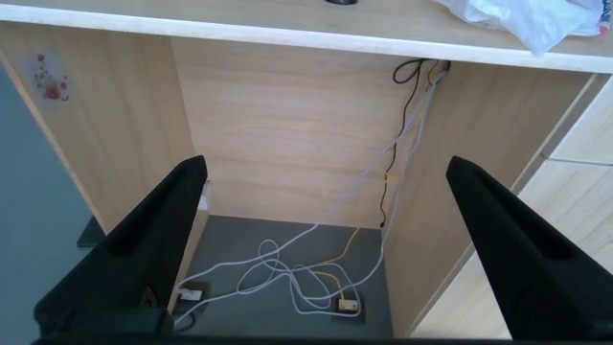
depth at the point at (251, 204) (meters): 1.284
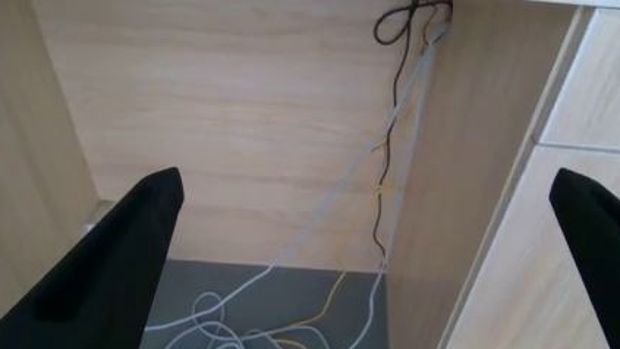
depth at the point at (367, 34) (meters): 0.909
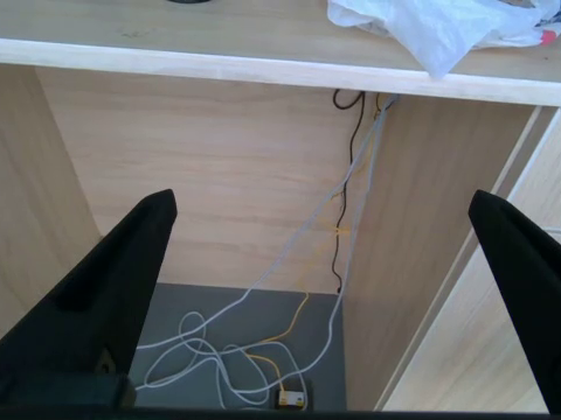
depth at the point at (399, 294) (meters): 0.645
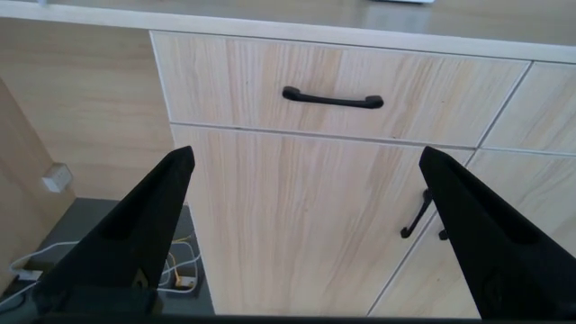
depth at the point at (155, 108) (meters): 0.992
